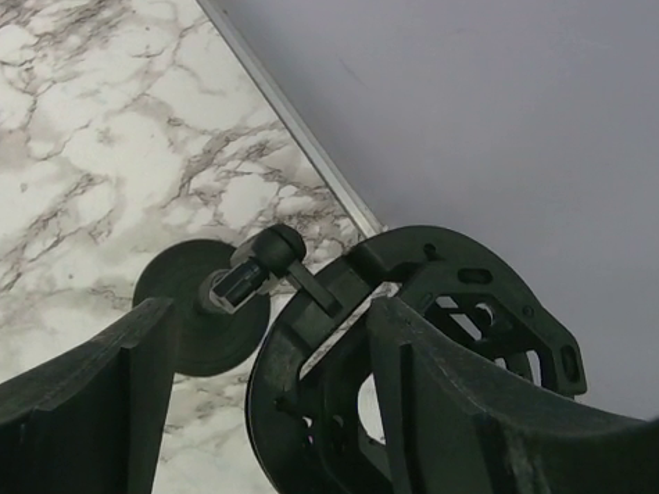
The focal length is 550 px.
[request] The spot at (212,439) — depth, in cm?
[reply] ~42.3 centimetres.
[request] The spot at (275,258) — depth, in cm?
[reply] ~17.6 centimetres.
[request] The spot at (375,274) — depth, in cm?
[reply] ~17.8 centimetres.
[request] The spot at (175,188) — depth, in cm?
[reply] ~46.2 centimetres.
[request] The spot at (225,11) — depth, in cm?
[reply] ~51.8 centimetres.
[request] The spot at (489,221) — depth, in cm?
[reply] ~40.8 centimetres.
